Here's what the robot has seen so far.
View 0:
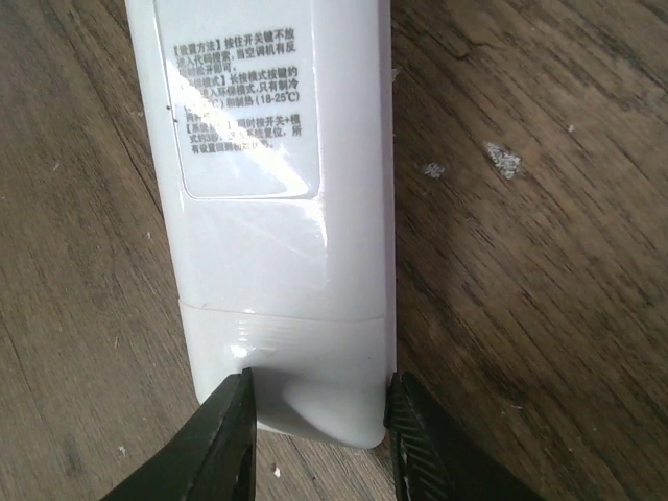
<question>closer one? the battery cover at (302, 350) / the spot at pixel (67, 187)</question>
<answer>The battery cover at (302, 350)</answer>
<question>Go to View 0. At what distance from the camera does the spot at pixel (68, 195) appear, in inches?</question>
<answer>6.2 inches</answer>
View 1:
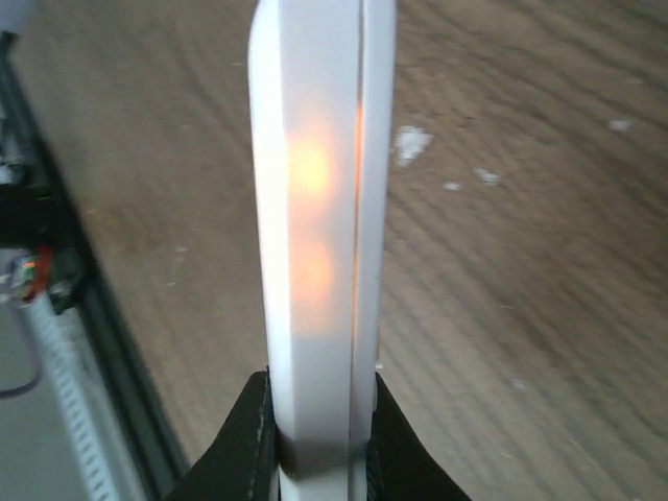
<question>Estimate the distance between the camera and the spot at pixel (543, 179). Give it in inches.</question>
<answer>6.8 inches</answer>
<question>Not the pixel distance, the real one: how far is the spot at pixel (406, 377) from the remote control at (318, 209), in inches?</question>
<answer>6.3 inches</answer>
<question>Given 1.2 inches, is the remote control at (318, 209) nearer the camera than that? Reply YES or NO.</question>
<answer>NO</answer>
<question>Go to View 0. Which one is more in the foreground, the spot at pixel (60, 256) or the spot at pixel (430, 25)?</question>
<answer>The spot at pixel (430, 25)</answer>
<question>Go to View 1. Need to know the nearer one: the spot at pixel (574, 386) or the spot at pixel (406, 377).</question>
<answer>The spot at pixel (574, 386)</answer>
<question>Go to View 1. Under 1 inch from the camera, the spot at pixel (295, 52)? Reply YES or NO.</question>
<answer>NO</answer>
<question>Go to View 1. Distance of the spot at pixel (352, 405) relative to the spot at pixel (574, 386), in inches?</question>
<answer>5.2 inches</answer>
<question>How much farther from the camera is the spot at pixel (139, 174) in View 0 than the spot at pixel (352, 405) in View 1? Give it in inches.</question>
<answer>2.8 inches</answer>
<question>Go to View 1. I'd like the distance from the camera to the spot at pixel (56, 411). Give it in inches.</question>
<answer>15.1 inches</answer>
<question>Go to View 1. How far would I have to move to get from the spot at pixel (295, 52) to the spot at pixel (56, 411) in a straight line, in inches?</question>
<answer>17.9 inches</answer>
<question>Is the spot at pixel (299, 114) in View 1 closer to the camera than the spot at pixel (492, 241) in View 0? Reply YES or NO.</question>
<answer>YES</answer>
